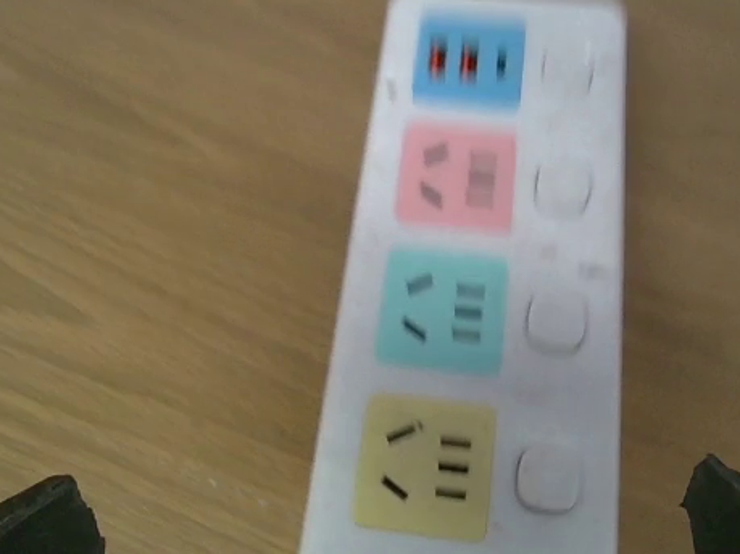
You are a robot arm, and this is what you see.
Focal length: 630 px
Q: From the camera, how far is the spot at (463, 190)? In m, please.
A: 0.191 meters
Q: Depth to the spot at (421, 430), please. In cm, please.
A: 16.6 centimeters
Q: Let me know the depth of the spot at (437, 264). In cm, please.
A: 18.2 centimeters
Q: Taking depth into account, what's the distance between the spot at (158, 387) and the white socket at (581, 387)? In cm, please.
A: 13.3 centimeters
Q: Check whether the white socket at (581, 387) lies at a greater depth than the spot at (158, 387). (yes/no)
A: no
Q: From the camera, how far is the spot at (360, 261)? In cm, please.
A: 18.4 centimeters
